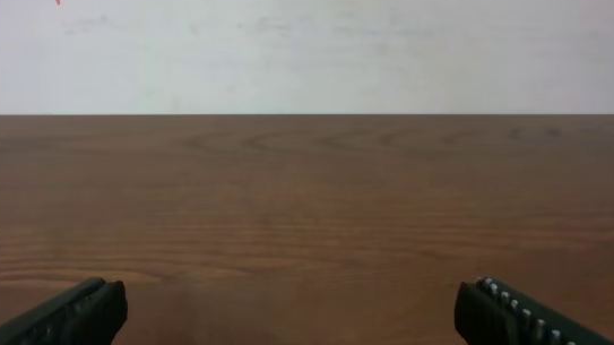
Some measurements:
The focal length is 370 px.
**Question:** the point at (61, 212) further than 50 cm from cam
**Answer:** No.

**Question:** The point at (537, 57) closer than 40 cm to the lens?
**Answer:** No.

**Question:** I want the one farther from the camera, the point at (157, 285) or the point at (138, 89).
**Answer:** The point at (138, 89).

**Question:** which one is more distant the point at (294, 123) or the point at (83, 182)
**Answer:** The point at (294, 123).

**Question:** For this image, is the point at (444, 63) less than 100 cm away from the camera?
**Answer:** Yes.

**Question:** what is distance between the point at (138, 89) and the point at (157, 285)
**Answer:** 36 cm.

